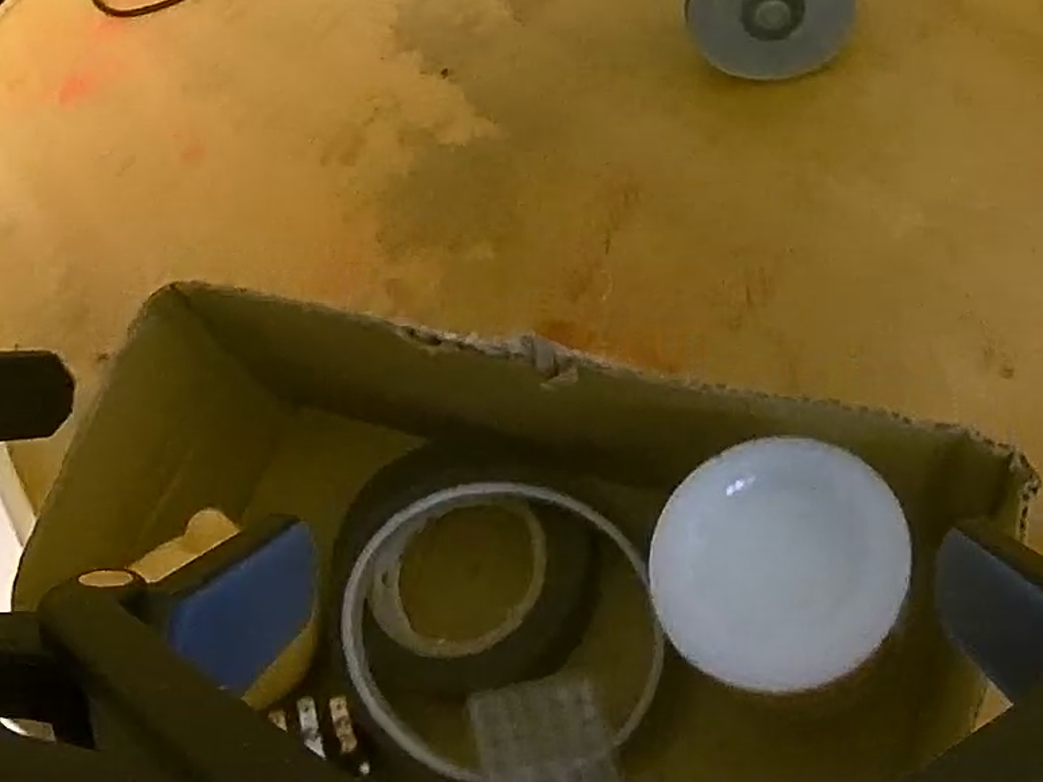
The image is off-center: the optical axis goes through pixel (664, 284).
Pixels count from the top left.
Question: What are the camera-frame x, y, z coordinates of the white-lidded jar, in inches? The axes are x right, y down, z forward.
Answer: (1.2, 2.2, 7.7)

